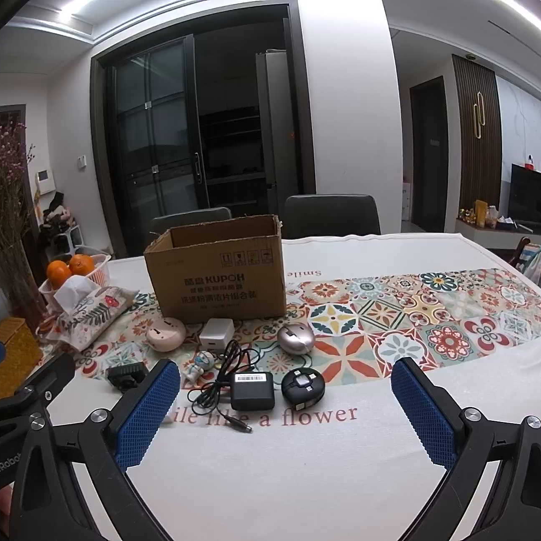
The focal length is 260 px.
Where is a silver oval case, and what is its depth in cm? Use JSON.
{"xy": [296, 338], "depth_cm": 35.2}
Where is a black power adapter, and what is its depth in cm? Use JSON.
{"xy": [252, 390], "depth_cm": 27.6}
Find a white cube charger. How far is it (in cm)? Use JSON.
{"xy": [216, 335], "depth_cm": 38.3}
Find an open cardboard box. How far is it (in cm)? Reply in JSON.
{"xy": [220, 274], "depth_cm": 39.6}
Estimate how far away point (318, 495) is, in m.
0.182
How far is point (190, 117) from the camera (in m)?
1.324
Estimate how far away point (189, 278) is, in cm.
39.6
